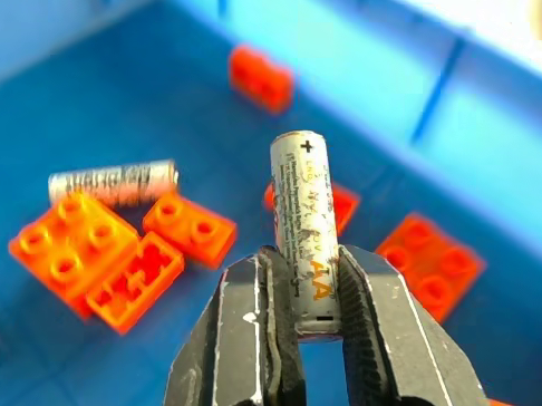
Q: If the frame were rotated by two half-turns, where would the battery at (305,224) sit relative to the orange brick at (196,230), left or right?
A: Right
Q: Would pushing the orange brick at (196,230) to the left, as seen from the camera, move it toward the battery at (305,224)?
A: No
